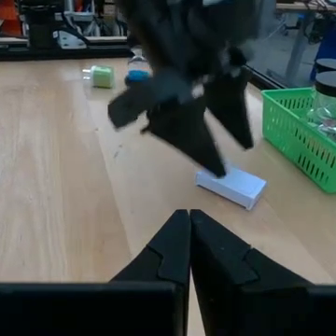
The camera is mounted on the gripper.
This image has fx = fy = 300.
If you measured from the camera, how much farther would the spot at pixel (27,31) be than the spot at pixel (177,66)?
Options: 166 millimeters | 642 millimeters | 1261 millimeters | 326 millimeters

326 millimeters

From where this photo was taken, how far away is the spot at pixel (57,253)?
Options: 152 millimeters | 102 millimeters | 68 millimeters | 229 millimeters

229 millimeters

Give me the depth of the spot at pixel (115,221).
Options: 260 millimeters | 149 millimeters

260 millimeters

